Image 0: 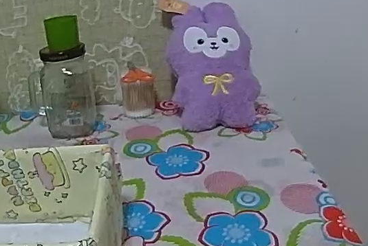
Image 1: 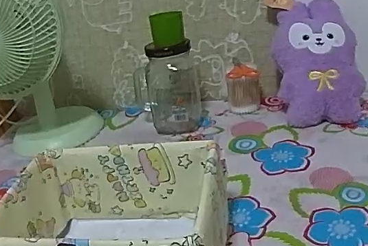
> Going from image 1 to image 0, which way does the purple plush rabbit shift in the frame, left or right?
left
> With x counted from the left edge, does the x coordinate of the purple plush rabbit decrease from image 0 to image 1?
no
